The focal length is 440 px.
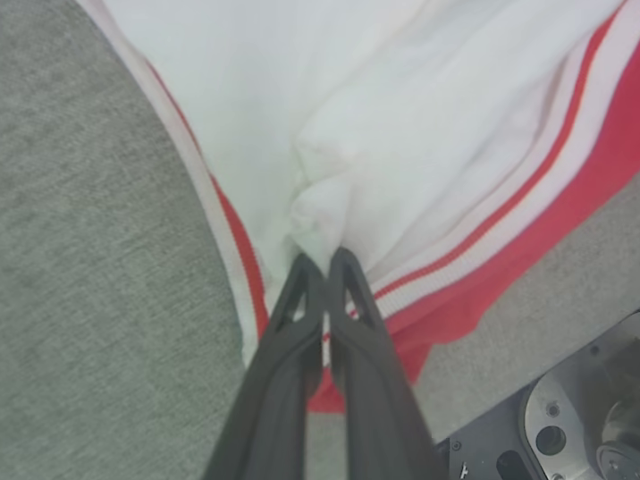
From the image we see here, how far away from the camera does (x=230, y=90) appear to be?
10.8cm

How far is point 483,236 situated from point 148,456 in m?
0.11

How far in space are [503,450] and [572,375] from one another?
91mm

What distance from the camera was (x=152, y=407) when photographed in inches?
4.84

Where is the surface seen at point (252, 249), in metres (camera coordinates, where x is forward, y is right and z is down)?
(0.116, -0.017, 0.002)

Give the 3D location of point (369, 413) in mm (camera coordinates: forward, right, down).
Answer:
(65, 8, 26)

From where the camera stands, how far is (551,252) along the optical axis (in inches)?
5.41

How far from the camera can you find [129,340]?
0.12 metres

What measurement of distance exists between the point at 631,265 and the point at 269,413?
0.14 m

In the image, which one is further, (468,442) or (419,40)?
(468,442)

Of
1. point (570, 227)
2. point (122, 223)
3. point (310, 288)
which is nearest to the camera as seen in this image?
point (310, 288)

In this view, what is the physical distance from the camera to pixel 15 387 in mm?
116

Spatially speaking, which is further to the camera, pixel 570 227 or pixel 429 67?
pixel 570 227

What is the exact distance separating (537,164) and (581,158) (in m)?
0.01

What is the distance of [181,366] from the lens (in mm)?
122

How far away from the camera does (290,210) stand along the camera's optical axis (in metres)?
0.11

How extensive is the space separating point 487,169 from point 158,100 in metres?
0.09

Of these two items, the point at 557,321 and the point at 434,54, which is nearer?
the point at 434,54

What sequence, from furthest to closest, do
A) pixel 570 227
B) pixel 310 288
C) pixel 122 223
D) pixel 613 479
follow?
pixel 613 479
pixel 570 227
pixel 122 223
pixel 310 288

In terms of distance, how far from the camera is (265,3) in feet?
0.34

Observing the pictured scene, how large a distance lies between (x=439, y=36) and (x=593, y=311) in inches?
4.31

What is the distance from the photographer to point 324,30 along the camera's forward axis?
0.348 ft

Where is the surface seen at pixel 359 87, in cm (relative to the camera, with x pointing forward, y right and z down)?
(10.7, 1.0, -3.8)
